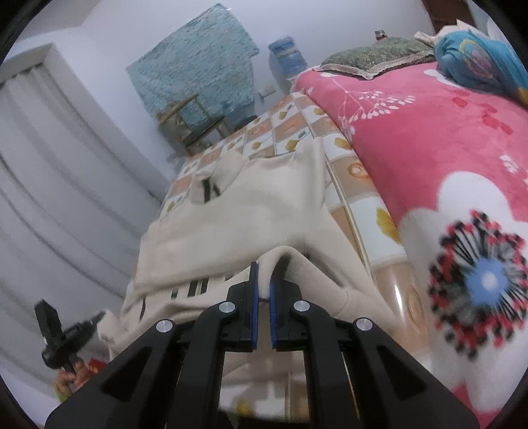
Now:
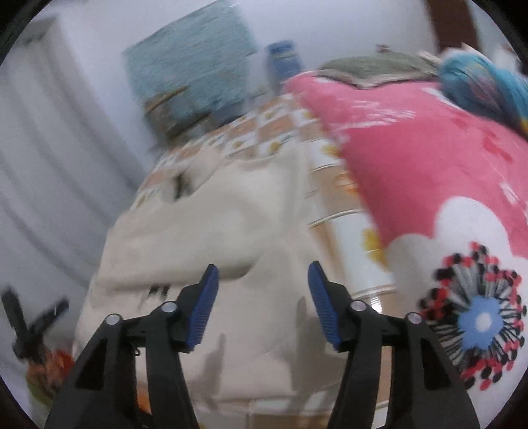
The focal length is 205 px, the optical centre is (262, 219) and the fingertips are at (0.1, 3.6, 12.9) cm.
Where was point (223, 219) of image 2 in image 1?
[252, 214]
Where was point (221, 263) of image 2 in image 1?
[254, 253]
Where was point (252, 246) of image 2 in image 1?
[282, 235]
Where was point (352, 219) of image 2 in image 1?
[367, 202]
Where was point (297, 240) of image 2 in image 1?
[321, 225]
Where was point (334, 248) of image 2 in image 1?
[354, 229]
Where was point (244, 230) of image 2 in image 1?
[272, 222]
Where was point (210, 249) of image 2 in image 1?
[242, 242]
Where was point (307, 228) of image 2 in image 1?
[329, 214]
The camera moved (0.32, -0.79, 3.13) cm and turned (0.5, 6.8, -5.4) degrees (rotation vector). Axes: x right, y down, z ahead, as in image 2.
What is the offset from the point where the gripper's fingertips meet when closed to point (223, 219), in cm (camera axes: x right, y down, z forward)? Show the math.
Match in image 1: (252, 214)
Lens distortion: small
Corrected for the turn = (252, 214) rotated by (-0.5, -6.8, 5.4) degrees = (228, 214)
Parallax in x = 228 - 223 = 5 px, too small to triangulate
Estimated depth: about 27.4 cm
Right of the camera = (x - centre x) * depth / focal length = (223 - 262) * 27.4 / 205 = -5.2 cm
Down from the camera = (y - centre y) * depth / focal length = (219 - 219) * 27.4 / 205 = 0.0 cm
From the fingertips = (right, down, depth) - fingertips = (-5.2, 0.0, 27.4) - (0.1, 3.6, 12.9) = (-5.3, -3.6, 14.5) cm
If I closed now, would that point be between the fingertips? no
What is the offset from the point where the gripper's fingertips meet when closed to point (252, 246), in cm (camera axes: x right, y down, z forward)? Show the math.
Match in image 1: (282, 235)
Lens distortion: too large to triangulate
Estimated depth: about 21.7 cm
Right of the camera = (x - centre x) * depth / focal length = (252 - 262) * 21.7 / 205 = -1.1 cm
Down from the camera = (y - centre y) * depth / focal length = (246 - 219) * 21.7 / 205 = 2.9 cm
From the fingertips = (right, down, depth) - fingertips = (-1.1, 2.9, 21.7) - (0.1, 3.6, 12.9) = (-1.2, -0.7, 8.8) cm
If I closed now, would that point be between the fingertips? no
